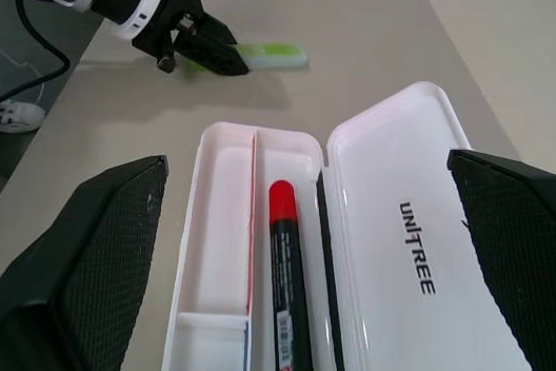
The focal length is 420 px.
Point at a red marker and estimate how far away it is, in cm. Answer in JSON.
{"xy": [290, 310], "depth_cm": 21.3}
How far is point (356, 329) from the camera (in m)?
0.22
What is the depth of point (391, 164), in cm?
26.4
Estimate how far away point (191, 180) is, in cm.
29.1
